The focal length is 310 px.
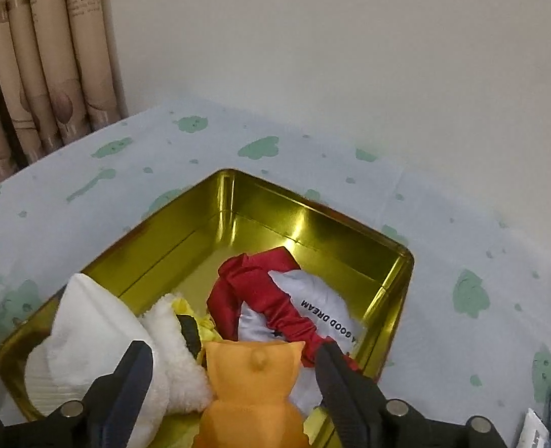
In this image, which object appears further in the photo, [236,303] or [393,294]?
[393,294]

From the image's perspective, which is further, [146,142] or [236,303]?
[146,142]

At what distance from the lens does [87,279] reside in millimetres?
133

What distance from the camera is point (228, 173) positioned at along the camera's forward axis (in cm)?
26.7

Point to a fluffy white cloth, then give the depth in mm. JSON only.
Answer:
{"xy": [180, 368], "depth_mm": 135}

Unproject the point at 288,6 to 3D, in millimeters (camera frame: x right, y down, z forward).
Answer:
(30, -308, 365)

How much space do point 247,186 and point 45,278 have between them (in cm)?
19.2

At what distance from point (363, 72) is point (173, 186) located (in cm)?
28.1

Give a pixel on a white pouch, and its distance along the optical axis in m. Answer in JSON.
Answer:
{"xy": [321, 302], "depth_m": 0.199}

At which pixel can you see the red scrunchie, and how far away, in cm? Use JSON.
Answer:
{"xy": [255, 286], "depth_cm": 18.4}

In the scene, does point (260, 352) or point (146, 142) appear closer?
point (260, 352)

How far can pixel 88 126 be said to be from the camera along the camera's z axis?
0.665 meters

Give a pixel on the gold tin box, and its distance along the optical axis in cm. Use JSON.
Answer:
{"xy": [285, 204], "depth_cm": 26.1}

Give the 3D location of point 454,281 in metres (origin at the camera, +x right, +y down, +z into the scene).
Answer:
(0.177, 0.049, 0.268)

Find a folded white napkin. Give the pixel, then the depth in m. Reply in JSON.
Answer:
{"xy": [88, 327], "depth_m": 0.116}

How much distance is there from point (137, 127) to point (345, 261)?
37.4cm

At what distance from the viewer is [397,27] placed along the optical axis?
0.308 metres

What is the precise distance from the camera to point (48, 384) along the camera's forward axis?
11.3cm

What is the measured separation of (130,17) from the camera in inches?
20.50

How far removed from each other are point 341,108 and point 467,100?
0.177m

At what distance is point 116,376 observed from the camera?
7.8 cm

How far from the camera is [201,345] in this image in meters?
0.145

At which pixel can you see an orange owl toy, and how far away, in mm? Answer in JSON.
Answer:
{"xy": [249, 417], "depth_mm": 123}
